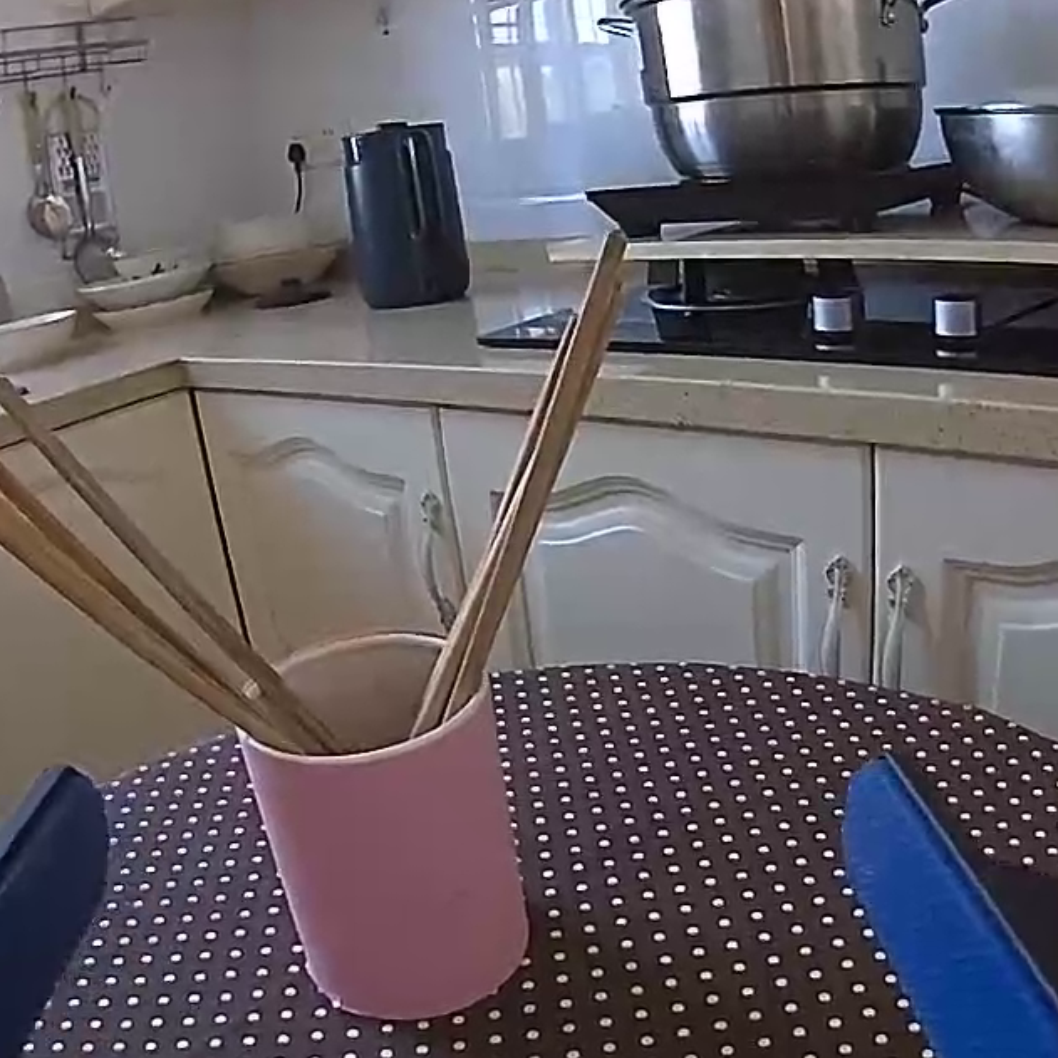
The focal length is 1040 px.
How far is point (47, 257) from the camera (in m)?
1.585
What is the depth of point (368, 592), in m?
1.094
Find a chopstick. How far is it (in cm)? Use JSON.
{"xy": [575, 364], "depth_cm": 31.9}
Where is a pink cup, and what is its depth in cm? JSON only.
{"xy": [389, 842], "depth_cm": 29.2}
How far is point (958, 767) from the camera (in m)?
0.398
